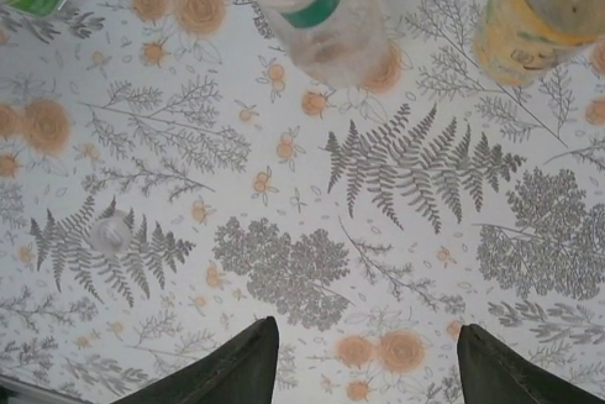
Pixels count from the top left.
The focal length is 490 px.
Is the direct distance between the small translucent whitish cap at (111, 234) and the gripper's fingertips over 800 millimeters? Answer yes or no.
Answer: No
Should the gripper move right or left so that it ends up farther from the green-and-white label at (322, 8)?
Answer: right
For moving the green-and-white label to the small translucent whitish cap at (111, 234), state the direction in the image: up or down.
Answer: down
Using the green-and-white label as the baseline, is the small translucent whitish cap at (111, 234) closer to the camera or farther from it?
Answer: farther
